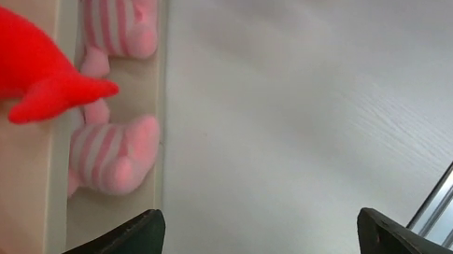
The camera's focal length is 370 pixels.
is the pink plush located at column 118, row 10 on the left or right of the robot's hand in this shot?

left

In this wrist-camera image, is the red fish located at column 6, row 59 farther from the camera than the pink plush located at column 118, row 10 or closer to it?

closer

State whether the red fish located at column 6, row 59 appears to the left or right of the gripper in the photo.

left

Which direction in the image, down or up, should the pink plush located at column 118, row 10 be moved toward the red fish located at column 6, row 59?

down

